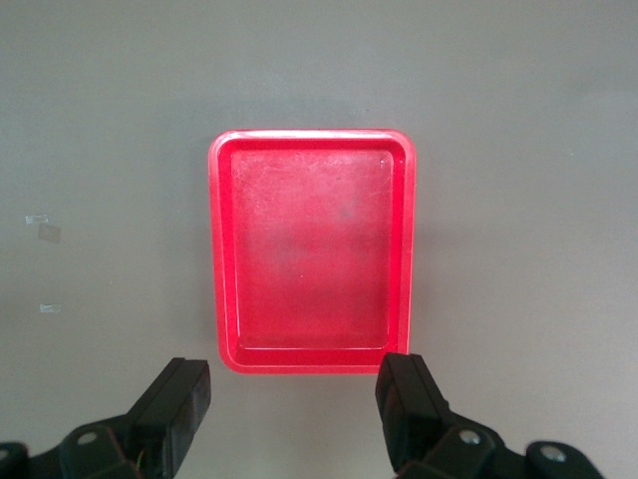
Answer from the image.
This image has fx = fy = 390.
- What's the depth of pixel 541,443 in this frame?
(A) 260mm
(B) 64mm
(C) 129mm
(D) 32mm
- (C)
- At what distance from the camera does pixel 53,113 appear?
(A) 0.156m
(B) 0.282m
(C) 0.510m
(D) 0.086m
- (C)
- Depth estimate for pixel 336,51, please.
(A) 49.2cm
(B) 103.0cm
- (A)
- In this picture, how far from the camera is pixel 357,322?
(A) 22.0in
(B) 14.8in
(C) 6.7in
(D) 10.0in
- (A)
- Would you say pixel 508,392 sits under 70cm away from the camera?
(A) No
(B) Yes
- (B)
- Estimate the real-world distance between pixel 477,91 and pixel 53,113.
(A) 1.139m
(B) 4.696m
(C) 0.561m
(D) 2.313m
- (C)
